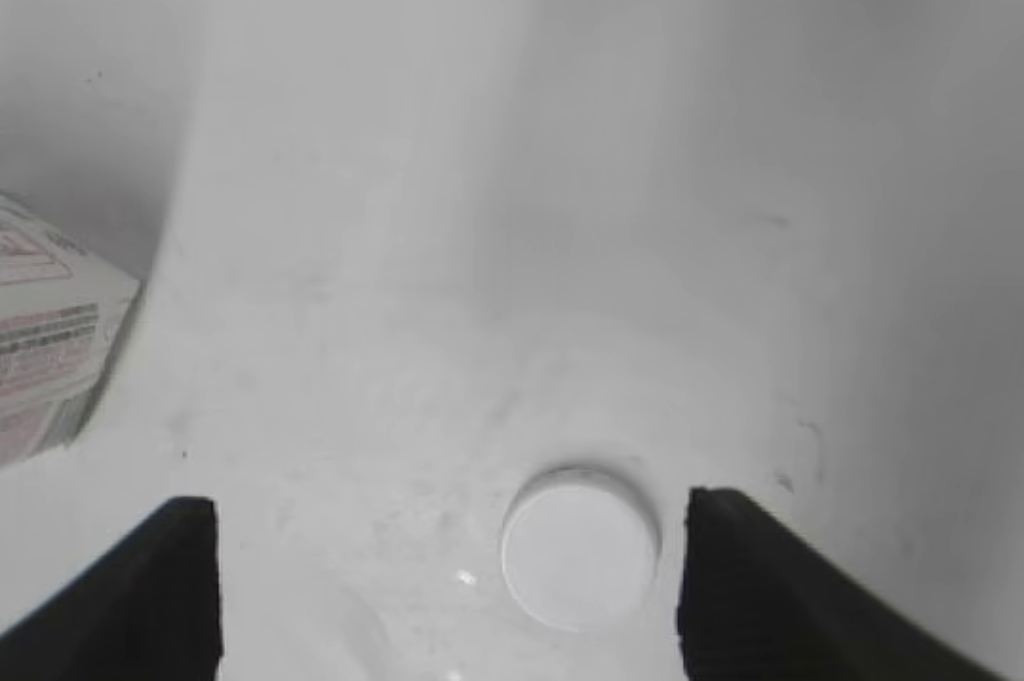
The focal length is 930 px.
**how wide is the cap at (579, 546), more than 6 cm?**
no

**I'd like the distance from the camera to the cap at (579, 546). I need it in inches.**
9.3 in

